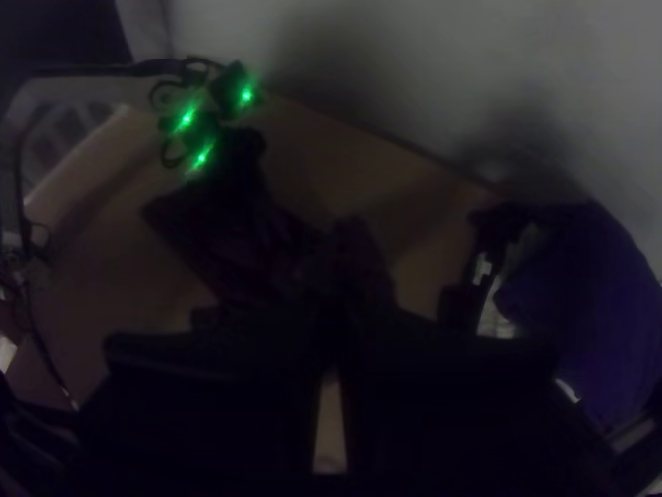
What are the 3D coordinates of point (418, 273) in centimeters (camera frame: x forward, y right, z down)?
(47.3, 13.4, 4.1)

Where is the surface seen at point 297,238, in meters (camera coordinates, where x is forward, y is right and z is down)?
(0.490, -0.052, -0.015)

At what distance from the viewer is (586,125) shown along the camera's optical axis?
41.8 cm

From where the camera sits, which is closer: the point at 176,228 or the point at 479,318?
the point at 479,318

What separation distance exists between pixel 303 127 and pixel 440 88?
1.005ft

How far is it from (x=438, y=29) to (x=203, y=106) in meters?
0.45

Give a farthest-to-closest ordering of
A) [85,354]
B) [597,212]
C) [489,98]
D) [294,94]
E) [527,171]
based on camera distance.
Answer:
[294,94] → [527,171] → [489,98] → [85,354] → [597,212]

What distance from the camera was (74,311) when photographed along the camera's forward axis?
0.42 m

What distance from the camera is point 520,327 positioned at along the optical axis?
27.0 centimetres

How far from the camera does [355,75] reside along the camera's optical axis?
66.8 cm

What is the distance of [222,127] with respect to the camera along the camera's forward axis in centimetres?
38.6

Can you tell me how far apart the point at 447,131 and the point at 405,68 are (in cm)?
17.0

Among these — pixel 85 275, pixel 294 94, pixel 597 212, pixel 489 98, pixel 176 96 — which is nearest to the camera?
pixel 597 212

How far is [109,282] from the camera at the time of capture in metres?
0.45

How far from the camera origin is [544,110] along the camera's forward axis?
1.508 feet

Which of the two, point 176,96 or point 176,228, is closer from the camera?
point 176,96

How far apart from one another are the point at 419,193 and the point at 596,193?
41.7cm

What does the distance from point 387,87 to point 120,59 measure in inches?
63.95

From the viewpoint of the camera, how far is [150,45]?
3.543 feet

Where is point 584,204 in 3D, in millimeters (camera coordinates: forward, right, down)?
(276, 293, -40)

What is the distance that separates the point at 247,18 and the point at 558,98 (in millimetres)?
806

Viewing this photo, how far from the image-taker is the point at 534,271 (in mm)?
260

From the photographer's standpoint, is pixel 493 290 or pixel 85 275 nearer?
pixel 493 290
